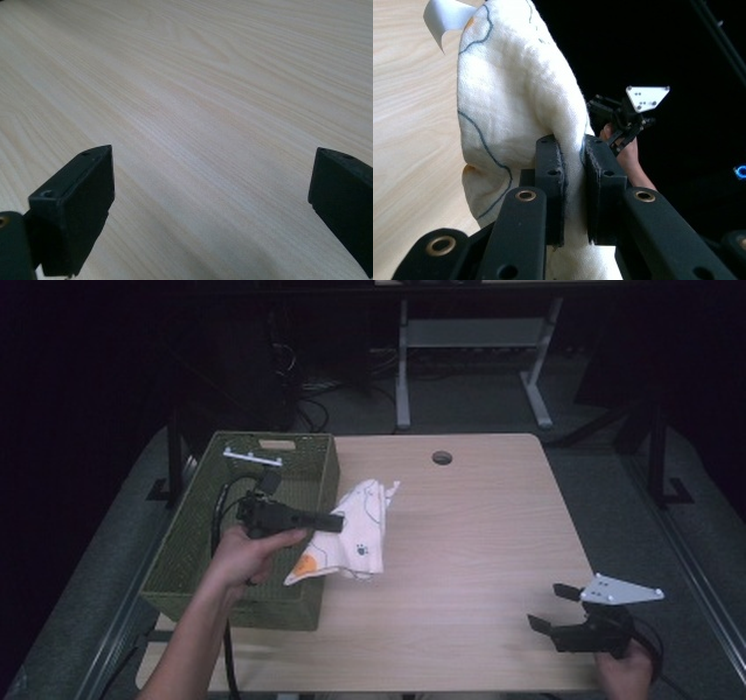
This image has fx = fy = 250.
The actual distance between the surface at (404, 142) and the white printed cloth at pixel (514, 110) is close to 22.6 cm.
Measured from the camera, the white printed cloth at pixel (514, 110) is 10.9 cm away.
Between the surface at (507, 132) and the surface at (422, 186), the one that comes first in depth is the surface at (507, 132).
